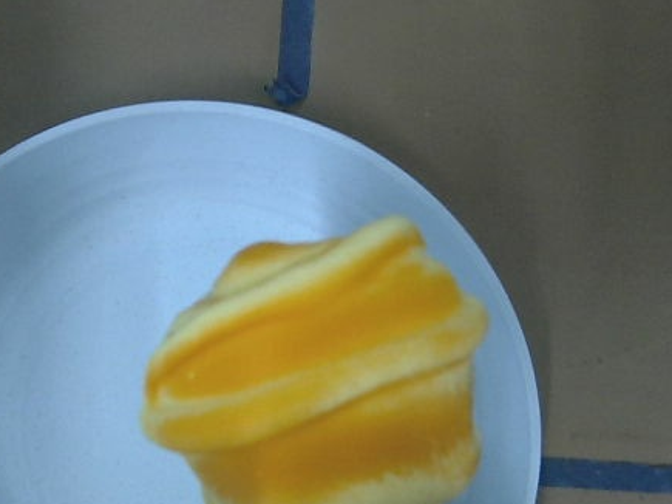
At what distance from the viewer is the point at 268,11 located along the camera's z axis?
22.8cm

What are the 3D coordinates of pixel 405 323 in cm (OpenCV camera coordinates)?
(1.1, 1.2, 12.0)

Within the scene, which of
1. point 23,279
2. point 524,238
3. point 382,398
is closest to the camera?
point 382,398

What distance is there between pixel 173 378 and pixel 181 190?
107 millimetres

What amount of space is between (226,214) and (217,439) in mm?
117

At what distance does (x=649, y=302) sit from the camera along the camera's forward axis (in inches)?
9.45

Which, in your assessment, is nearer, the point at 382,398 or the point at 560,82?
the point at 382,398

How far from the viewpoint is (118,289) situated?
0.223 m

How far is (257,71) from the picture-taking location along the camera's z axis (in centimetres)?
22.8

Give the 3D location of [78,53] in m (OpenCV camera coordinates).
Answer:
(-0.081, -0.062, 0.223)

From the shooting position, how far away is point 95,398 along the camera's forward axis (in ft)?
0.731

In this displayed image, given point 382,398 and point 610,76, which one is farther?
point 610,76

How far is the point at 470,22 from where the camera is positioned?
0.233m

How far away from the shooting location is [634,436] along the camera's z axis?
0.791 ft

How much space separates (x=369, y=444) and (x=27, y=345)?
147mm

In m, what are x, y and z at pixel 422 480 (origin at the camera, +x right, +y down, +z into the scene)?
(0.014, 0.037, 0.117)

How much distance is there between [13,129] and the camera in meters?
0.222

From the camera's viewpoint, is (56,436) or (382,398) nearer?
(382,398)

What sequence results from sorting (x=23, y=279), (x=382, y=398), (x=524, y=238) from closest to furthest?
(x=382, y=398), (x=23, y=279), (x=524, y=238)

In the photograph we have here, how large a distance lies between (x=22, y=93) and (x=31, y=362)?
85mm

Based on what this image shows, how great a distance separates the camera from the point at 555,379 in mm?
238

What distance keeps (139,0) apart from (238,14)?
31mm

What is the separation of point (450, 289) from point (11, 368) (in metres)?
0.156
